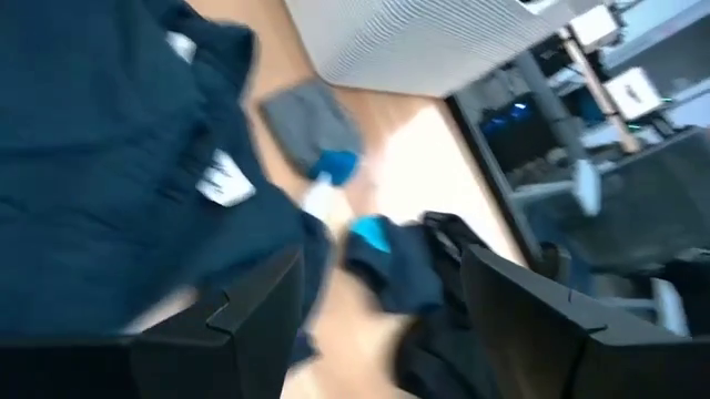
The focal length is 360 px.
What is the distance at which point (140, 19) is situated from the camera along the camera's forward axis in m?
0.21

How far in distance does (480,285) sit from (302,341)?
0.17 m

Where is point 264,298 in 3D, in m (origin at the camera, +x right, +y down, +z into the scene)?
(-0.017, 0.018, 0.067)

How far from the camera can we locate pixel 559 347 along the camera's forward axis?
2.56 inches

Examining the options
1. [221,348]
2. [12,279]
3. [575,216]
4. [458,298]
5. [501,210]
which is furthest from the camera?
[575,216]

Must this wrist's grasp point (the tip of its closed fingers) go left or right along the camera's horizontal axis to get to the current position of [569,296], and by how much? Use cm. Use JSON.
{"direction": "right", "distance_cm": 3.1}

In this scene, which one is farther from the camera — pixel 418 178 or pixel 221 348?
pixel 418 178

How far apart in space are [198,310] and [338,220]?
9.75 inches

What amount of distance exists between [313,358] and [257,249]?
0.08 meters

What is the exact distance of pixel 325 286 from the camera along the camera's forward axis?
271 mm

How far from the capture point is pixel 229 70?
0.26m

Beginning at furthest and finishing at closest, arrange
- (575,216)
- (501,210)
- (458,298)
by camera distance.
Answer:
1. (575,216)
2. (501,210)
3. (458,298)

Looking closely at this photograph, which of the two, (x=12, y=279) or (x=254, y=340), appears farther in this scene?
(x=12, y=279)

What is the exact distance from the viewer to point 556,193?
1547mm

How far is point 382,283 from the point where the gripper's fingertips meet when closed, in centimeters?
20.1

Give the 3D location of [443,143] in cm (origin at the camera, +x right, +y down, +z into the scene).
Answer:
(12.0, -8.0, 49.9)

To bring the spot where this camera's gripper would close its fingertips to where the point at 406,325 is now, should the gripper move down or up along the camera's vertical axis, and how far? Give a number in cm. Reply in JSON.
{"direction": "down", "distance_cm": 8.8}

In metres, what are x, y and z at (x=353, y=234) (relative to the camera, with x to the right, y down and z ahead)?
(-0.003, 0.028, 0.302)

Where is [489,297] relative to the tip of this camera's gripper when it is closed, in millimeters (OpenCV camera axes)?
(23, 6, -20)

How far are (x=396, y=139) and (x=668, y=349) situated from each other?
1.288ft

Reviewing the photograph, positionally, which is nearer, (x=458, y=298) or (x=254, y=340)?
(x=254, y=340)

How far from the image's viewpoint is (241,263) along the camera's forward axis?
216mm

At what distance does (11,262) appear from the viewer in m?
0.14

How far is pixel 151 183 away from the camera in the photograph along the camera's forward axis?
7.05 inches

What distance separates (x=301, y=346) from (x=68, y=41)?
206 millimetres

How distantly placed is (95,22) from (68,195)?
9.4cm

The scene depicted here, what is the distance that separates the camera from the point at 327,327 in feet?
0.84
